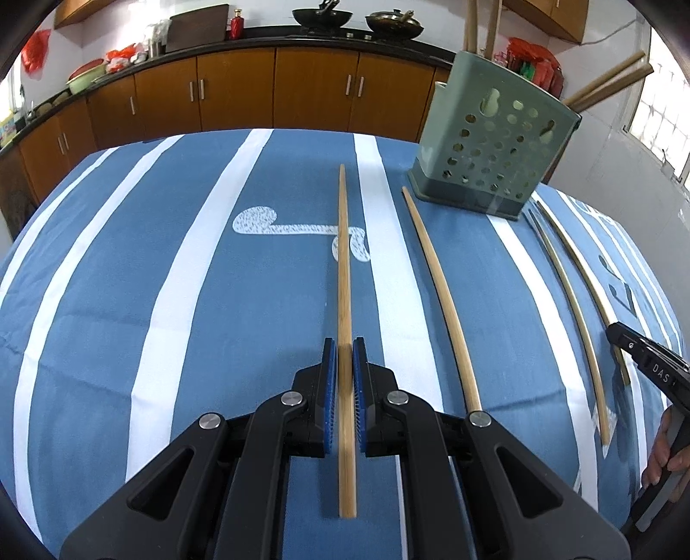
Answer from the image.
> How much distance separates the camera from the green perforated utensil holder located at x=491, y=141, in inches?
The camera is 7.0in from the green perforated utensil holder located at x=491, y=141.
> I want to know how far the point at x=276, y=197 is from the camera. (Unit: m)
I'd say 0.206m.
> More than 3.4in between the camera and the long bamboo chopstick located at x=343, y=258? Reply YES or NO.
YES.
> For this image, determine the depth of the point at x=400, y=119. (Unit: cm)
Approximately 117.3cm.
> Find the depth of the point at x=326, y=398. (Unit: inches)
Roughly 3.0in.
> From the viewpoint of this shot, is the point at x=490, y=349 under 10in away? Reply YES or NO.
YES.
